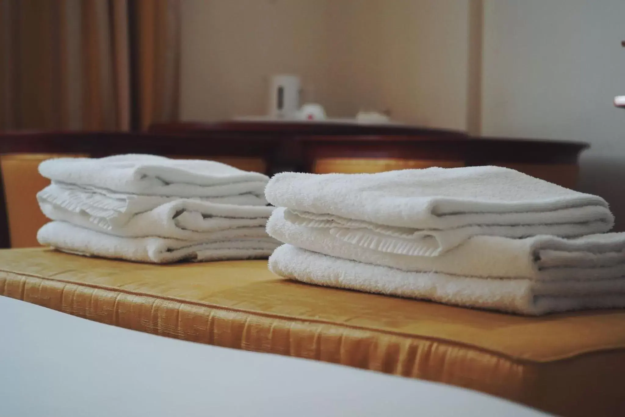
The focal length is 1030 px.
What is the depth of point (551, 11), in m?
2.039
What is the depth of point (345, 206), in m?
1.153
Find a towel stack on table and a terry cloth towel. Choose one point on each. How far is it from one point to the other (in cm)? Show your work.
Towel stack on table: pixel (155, 209), depth ≈ 138.1 cm
Terry cloth towel: pixel (435, 206), depth ≈ 107.6 cm
Gap in the image plane ≈ 33.9 cm
Depth gap = 138.1 - 107.6 = 30.5 cm
Total distance = sqrt(gap in the image plane^2 + depth gap^2) = sqrt(33.9^2 + 30.5^2) = 45.6 cm
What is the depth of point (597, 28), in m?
1.931
